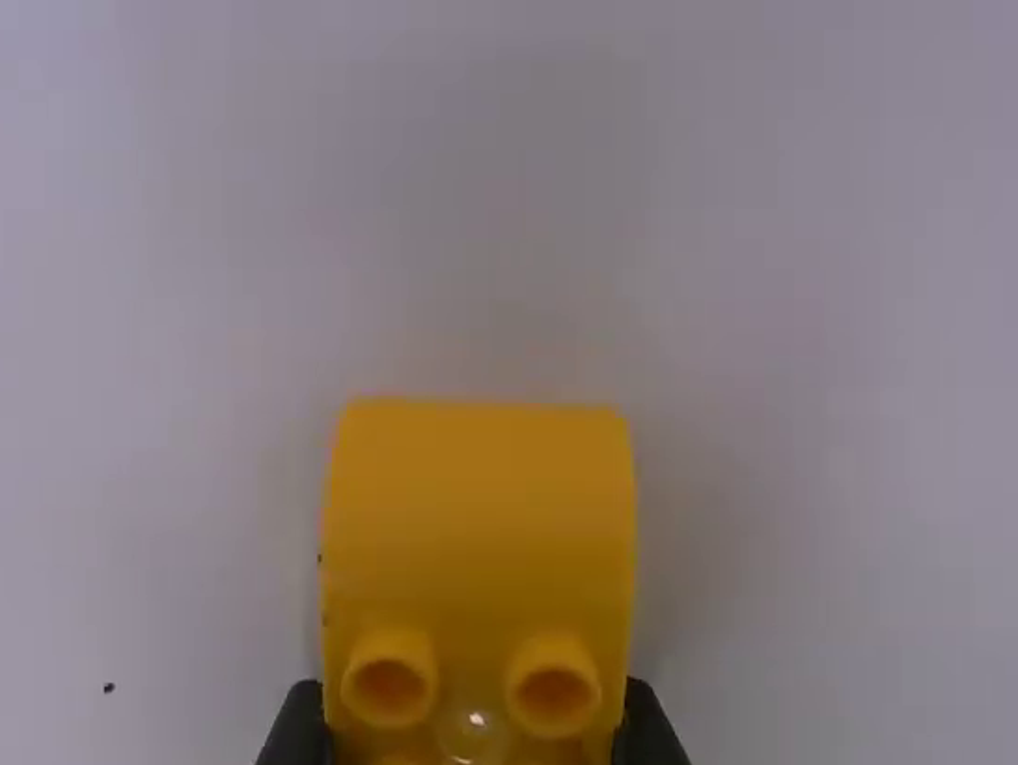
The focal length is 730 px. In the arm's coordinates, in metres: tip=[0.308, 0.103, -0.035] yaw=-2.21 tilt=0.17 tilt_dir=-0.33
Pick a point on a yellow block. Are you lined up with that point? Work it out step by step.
Yellow block: at (478, 504)
Where the gripper would land: (473, 724)
Error right in the image ≈ 0.002 m
Error up in the image ≈ 0.036 m
Image right, in the arm's axes = (cos(yaw), sin(yaw)) = (cos(-2.21), sin(-2.21)) = (-0.597, -0.803)
Image up, in the arm's axes = (-sin(yaw), cos(yaw)) = (0.803, -0.597)
Move = error right · image right + error up · image up = 0.002 · (-0.597, -0.803) + 0.036 · (0.803, -0.597) = (0.028, -0.023) m
Goal = tip + move = (0.308, 0.103) + (0.028, -0.023) = (0.336, 0.080) m
Distance to move = √(0.028² + (-0.023)²) = 0.036 m
Lined up (within 0.02 m)? 0.036 ≥ 0.02, so no
